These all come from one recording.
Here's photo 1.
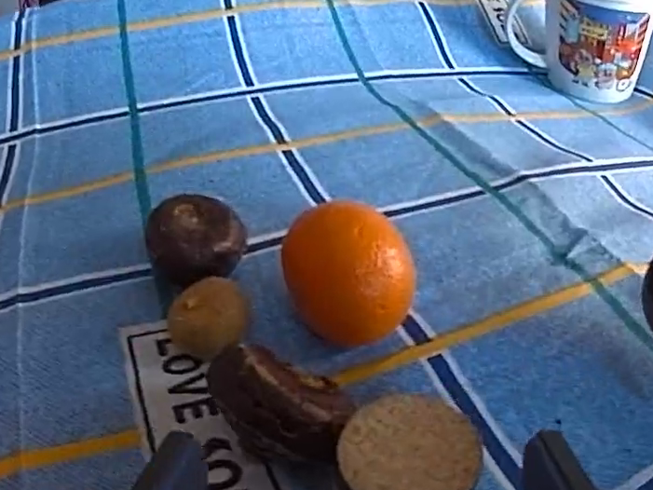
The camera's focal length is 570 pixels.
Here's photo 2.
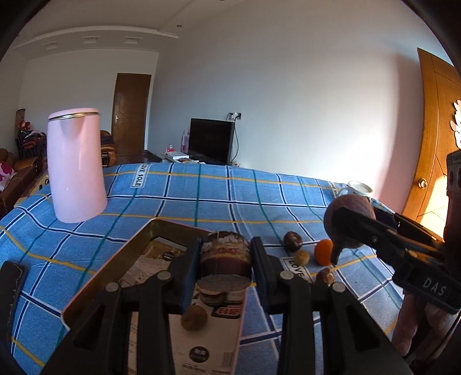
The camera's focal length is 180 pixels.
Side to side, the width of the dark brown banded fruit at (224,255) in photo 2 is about 0.031m.
